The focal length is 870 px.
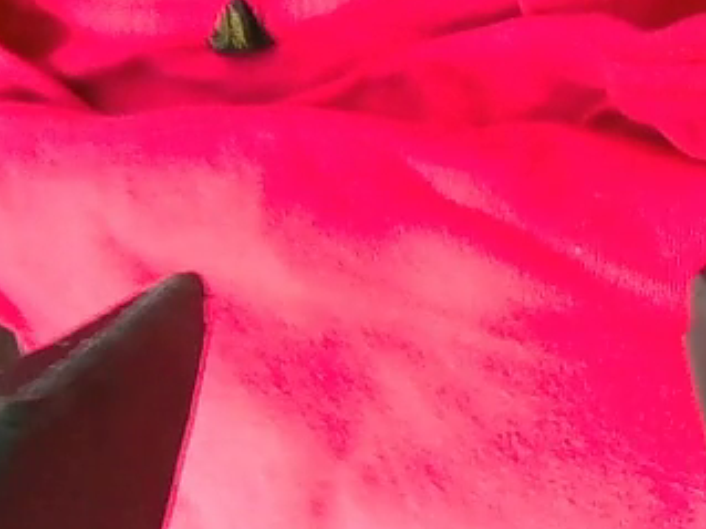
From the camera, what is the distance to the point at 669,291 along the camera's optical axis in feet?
0.439

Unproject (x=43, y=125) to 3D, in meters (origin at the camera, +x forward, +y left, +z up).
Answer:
(0.208, 0.072, 0.033)

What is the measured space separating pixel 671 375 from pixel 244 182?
88 mm

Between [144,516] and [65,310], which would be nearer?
[144,516]

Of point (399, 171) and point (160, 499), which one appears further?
point (399, 171)

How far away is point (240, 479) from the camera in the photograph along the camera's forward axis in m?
0.208

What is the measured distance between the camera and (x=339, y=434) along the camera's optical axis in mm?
190

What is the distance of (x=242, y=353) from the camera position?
7.55 inches

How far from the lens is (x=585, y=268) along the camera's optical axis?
0.143 m

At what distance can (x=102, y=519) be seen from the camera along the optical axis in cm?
11.5

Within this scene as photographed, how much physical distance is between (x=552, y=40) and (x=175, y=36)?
0.350 ft

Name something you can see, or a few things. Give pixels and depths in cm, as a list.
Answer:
- cloth there (465, 308): 16.3 cm

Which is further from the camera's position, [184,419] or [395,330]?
[395,330]

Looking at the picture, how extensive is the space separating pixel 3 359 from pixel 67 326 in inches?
6.44

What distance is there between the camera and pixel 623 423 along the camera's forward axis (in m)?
0.150

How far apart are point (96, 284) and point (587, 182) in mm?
113

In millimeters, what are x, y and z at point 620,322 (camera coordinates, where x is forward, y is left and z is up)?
(144, -45, -10)

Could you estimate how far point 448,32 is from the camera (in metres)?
0.166
